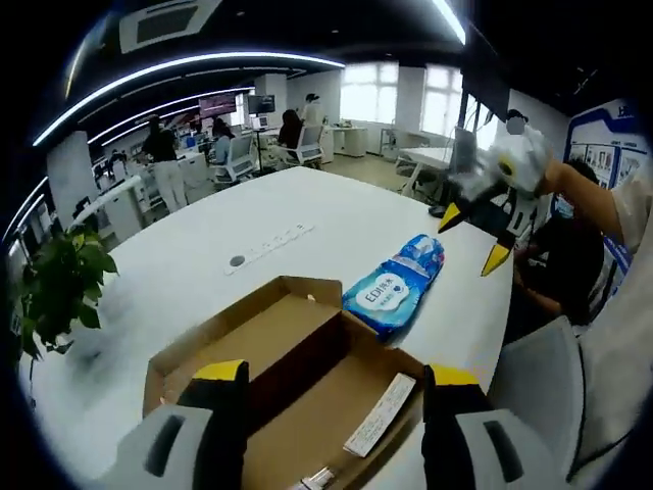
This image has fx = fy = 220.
At which pixel can you see an open cardboard shoe box, and how far away, in millimeters?
[306, 352], 263 millimetres
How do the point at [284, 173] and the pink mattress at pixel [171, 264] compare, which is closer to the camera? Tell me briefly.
This photo doesn't show any pink mattress.
Checking: how far is the point at [280, 414] from my camera right now? Answer in a sentence.
The point at [280, 414] appears at a camera distance of 242 millimetres.
